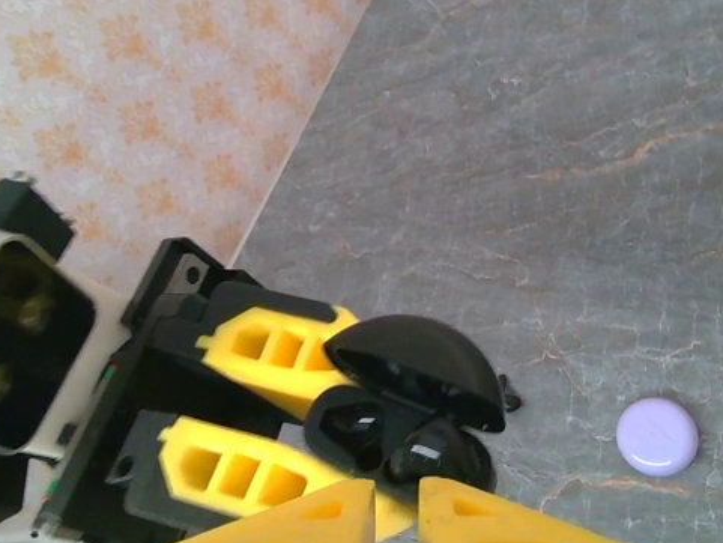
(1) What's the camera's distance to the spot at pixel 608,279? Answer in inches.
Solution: About 17.3 in
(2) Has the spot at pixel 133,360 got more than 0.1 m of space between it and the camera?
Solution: Yes
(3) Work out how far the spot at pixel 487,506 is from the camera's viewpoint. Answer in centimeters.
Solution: About 7.8 cm
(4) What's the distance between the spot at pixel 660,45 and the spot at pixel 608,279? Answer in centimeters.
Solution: About 21.5 cm
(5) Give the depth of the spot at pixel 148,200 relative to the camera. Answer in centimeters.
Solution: About 76.3 cm
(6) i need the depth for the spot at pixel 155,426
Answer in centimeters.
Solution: About 16.2 cm
